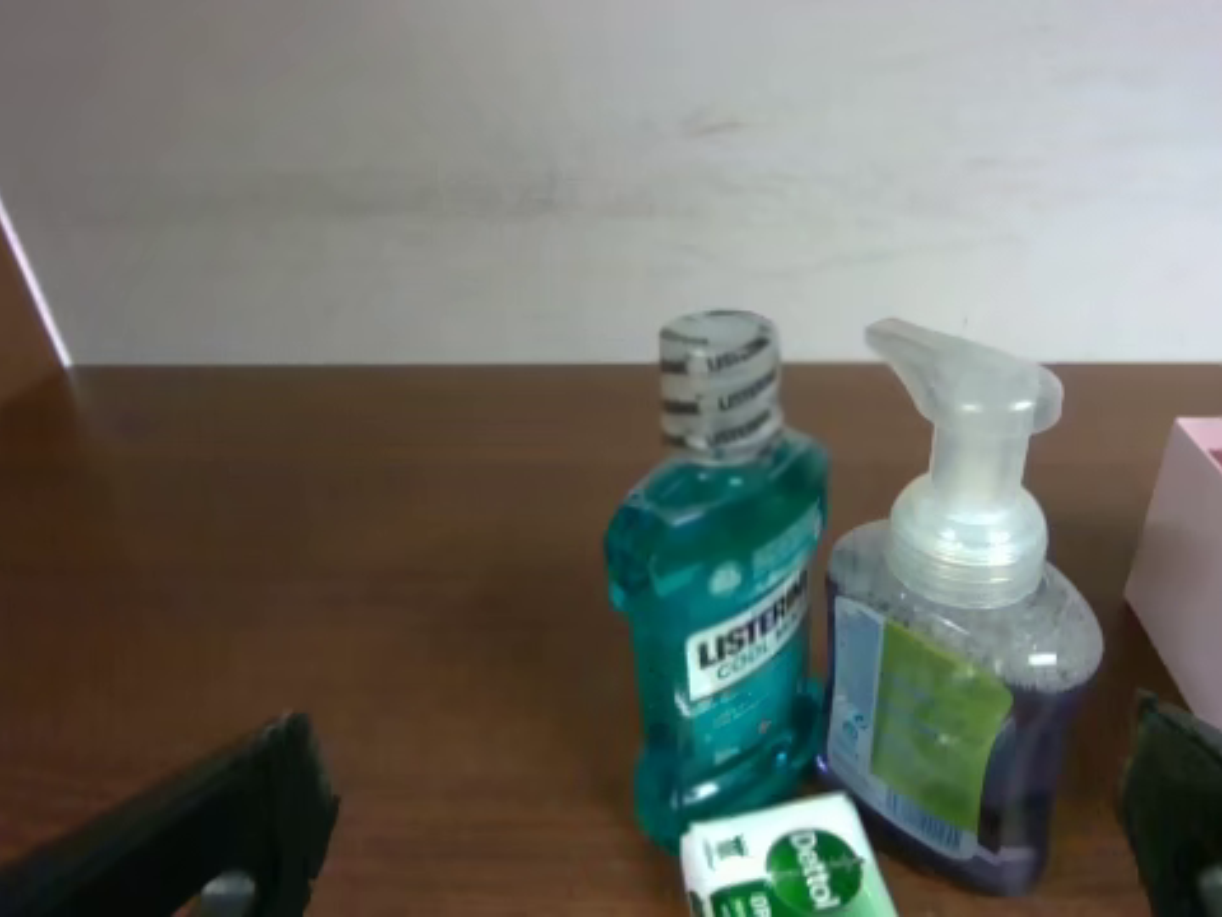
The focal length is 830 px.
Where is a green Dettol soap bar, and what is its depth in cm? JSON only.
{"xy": [777, 862], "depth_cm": 23.8}
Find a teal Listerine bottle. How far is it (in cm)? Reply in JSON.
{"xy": [721, 518], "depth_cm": 21.5}
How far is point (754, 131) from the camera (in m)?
0.547
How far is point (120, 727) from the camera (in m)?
0.324
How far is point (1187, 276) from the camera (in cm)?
58.0
